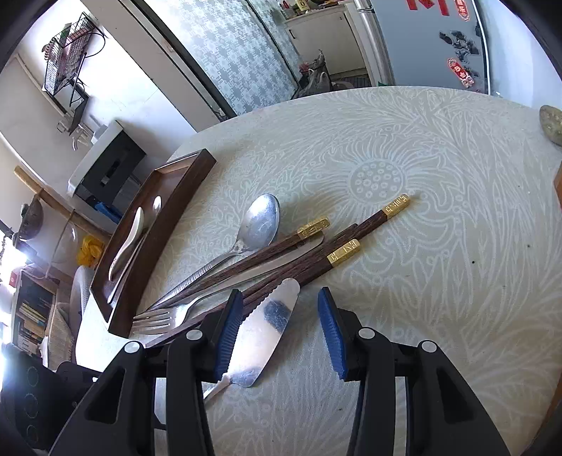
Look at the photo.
Depth comparison of the steel spoon at (261, 223) and the serrated cake server at (266, 337): the farther is the steel spoon.
Pixel (208, 60) sits 0.74m from the camera.
The serrated cake server at (266, 337) and the dark wooden tray at (182, 196) are 0.22m apart.
Looking through the camera, pixel (126, 102) is about 0.60m away.
The camera sees the fork at (157, 322) at a depth of 0.18m.
In camera coordinates, the dark wooden tray at (182, 196) has a depth of 0.27m.
